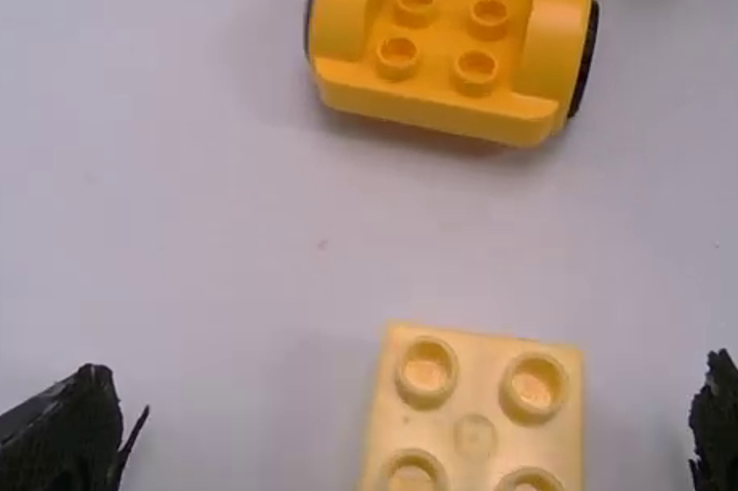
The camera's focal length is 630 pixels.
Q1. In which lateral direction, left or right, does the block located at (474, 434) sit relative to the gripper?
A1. Right

